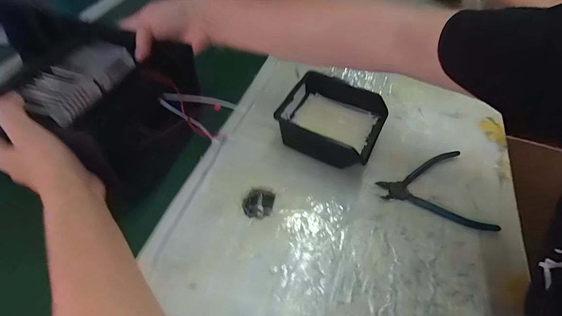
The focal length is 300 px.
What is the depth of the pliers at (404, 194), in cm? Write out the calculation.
Opposite edges: (380, 186), (460, 151)
Actual size across the line of sight: about 11.9 cm
Size in pixels = sqrt((460 - 380)^2 + (186 - 151)^2) = 87 px
Depth = focal length * actual size / size in pixels = 300 * 11.9 / 87 = 41.0 cm
